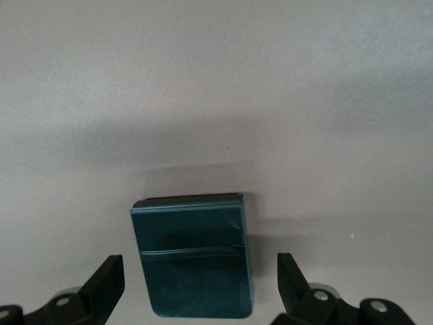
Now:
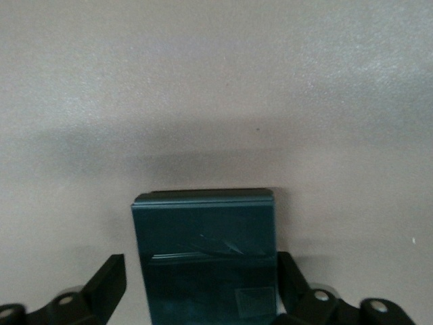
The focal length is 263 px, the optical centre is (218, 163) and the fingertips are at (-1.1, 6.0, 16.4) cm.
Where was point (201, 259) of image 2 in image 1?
[188, 254]
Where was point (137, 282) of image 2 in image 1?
[137, 271]
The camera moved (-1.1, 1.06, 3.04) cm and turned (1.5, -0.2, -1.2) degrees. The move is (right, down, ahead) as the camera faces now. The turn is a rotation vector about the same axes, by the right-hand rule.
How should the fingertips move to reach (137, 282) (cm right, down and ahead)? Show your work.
Same point in image 1: (137, 271)
Lens distortion: small
With the camera's turn undone = (137, 271) rotated by (-1.5, 0.2, 1.2) degrees = (135, 277)
Shift in y = 277 - 282 = -5 px, too small to triangulate
Depth ≈ 15.7 cm
Right of the camera = (x - centre x) * depth / focal length = (137 - 218) * 15.7 / 263 = -4.8 cm
Down from the camera = (y - centre y) * depth / focal length = (282 - 163) * 15.7 / 263 = 7.1 cm
Offset = (right, down, depth) - fingertips = (-4.8, 7.1, 15.7) - (-1.1, 6.0, 16.4) = (-3.7, 1.1, -0.7) cm
Between the fingers? maybe
